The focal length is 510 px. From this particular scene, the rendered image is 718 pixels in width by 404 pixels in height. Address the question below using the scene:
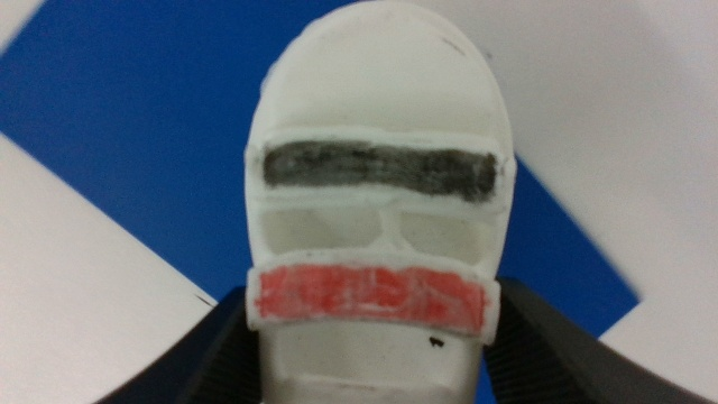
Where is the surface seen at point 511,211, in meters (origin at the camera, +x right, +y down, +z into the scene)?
(0.046, 0.003, 0.155)

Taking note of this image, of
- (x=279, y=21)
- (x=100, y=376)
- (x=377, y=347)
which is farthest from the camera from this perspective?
(x=100, y=376)

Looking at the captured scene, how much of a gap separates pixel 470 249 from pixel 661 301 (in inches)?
4.51

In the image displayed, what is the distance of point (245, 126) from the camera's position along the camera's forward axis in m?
0.14

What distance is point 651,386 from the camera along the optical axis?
2.88 inches

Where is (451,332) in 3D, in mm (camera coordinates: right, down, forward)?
(15, 22, 84)

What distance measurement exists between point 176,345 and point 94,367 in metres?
0.09

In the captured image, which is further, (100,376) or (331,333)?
(100,376)

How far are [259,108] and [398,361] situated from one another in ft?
0.17

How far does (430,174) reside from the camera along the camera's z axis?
0.09 meters

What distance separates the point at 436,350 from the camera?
8.5 centimetres

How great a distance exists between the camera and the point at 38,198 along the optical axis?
0.14m

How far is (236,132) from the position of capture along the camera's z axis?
14.0 cm

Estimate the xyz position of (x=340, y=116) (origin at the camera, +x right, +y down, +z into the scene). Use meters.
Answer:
(-0.003, -0.015, 0.088)

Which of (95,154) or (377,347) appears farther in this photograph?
(95,154)

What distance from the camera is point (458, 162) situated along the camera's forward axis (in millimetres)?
87

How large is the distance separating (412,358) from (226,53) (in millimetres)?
92

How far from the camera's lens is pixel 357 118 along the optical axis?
3.45 inches

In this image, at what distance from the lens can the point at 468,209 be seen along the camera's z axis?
3.49 inches

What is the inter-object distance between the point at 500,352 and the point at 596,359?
3.1 centimetres

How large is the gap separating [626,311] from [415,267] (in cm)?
12.3

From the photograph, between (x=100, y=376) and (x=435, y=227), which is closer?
(x=435, y=227)

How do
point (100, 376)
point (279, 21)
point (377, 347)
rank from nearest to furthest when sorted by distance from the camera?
point (377, 347), point (279, 21), point (100, 376)
